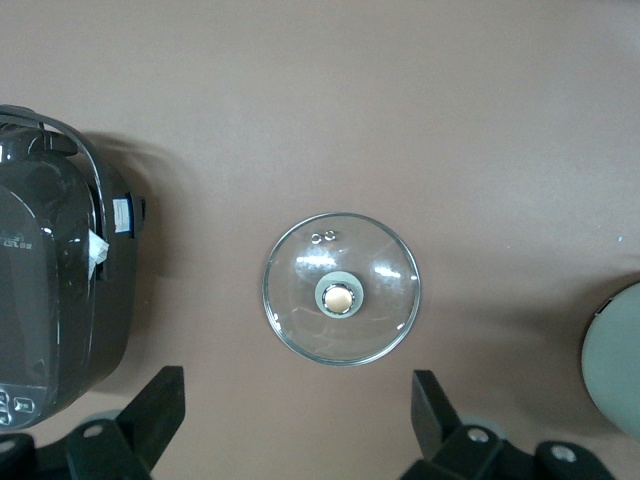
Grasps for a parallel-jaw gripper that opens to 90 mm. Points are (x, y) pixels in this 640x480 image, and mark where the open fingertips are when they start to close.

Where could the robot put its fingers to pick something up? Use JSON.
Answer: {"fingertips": [[308, 290], [368, 295]]}

